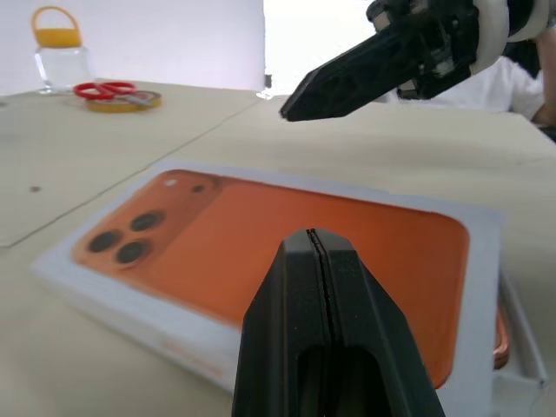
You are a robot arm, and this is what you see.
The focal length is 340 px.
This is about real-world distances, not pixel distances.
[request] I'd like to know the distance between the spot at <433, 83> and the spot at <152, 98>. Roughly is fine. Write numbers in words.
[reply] Forty-four centimetres.
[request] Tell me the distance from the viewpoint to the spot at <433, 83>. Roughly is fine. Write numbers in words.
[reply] Nineteen centimetres.
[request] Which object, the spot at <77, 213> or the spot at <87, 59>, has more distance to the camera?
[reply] The spot at <87, 59>.
